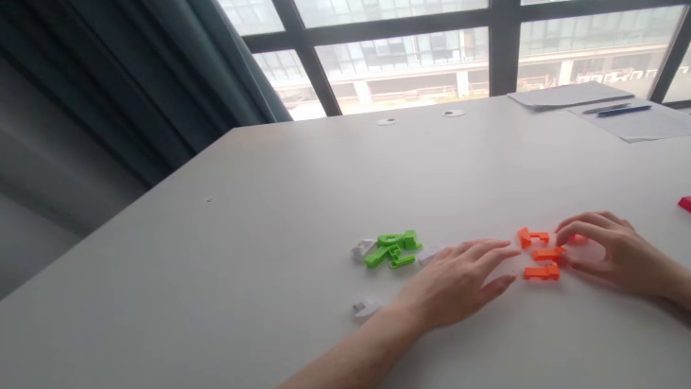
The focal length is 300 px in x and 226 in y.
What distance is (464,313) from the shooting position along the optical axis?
25.7 cm

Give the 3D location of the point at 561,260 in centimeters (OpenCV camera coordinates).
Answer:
(23.4, 9.8, 27.1)

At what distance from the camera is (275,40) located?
4.123 ft

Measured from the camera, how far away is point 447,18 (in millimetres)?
1104

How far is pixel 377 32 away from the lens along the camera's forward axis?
1.212 meters

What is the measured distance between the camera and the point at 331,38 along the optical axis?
4.054 feet

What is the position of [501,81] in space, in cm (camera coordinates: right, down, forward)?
(66.2, -66.1, 116.6)

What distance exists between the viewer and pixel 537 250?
0.298m

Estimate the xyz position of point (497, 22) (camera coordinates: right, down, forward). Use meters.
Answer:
(0.566, -0.879, 1.039)

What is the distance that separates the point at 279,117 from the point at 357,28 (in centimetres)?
54.4

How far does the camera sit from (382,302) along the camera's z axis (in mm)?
309

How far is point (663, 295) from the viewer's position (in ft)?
0.631

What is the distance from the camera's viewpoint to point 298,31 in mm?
1230
